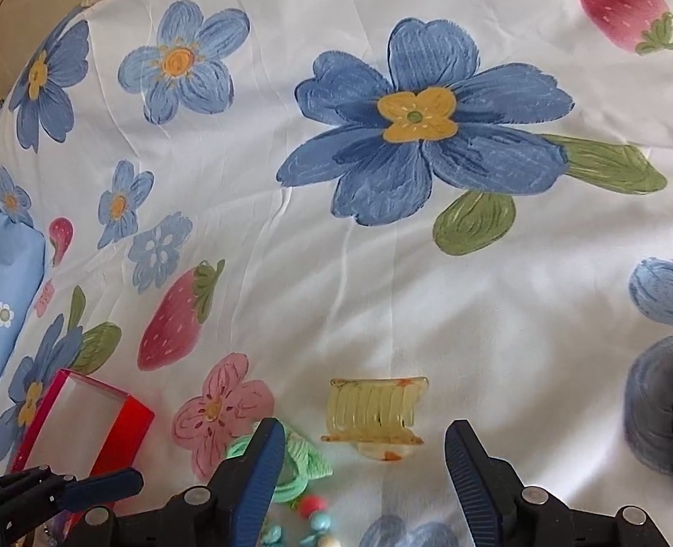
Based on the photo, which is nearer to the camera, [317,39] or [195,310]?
[195,310]

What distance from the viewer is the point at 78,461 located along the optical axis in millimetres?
235

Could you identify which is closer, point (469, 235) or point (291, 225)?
point (469, 235)

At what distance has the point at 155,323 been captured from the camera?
32.2 cm

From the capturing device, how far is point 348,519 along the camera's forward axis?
12.4 centimetres

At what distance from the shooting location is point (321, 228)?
0.270 meters

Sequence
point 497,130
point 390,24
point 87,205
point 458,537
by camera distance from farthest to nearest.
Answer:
point 87,205 → point 390,24 → point 497,130 → point 458,537

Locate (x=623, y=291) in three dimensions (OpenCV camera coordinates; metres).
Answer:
(0.145, 0.003, 0.142)

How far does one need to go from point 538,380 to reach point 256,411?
14.6 centimetres

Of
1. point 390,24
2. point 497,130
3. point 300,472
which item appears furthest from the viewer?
point 390,24

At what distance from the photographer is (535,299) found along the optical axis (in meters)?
0.160

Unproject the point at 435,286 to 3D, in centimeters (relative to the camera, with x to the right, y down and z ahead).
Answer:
(5.3, 0.6, 18.7)

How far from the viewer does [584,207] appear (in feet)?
0.607

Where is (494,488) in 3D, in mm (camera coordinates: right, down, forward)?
(37, 50, 68)

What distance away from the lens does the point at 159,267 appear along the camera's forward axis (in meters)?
0.381

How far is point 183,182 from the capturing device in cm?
42.8

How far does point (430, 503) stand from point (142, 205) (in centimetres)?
48.6

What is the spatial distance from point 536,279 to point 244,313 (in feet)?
0.612

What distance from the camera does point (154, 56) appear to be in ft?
1.163

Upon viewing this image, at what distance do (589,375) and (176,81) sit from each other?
1.586ft

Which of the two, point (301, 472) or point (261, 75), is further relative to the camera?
point (261, 75)

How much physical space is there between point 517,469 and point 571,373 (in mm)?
49

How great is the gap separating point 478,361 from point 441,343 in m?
0.021
